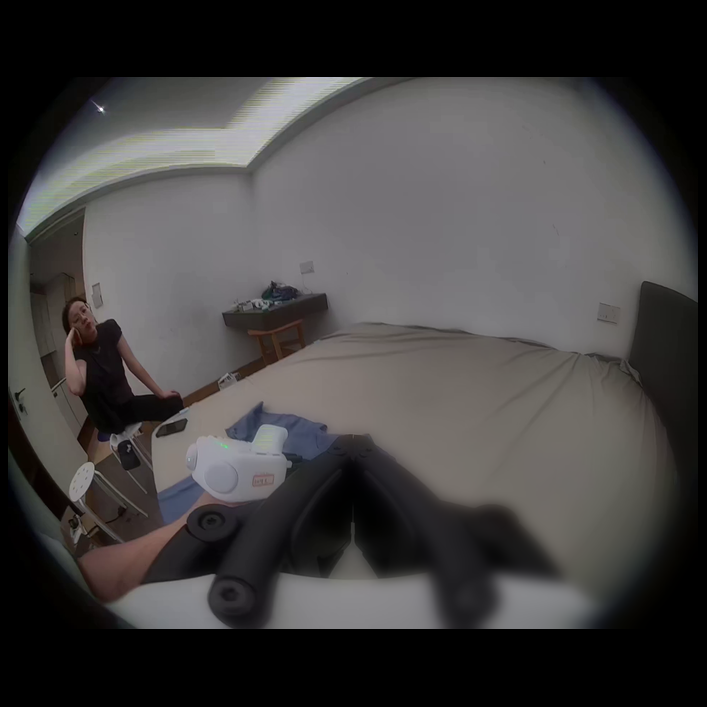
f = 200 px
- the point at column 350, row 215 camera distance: 1.22 metres.
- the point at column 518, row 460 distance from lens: 0.34 metres.
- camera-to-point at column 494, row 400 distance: 0.55 metres.
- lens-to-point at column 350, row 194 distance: 1.15 metres.
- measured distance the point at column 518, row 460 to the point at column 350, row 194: 1.63 metres.
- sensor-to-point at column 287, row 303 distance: 1.42 metres.
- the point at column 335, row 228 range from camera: 1.33 metres.
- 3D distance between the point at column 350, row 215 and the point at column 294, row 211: 0.63 metres.
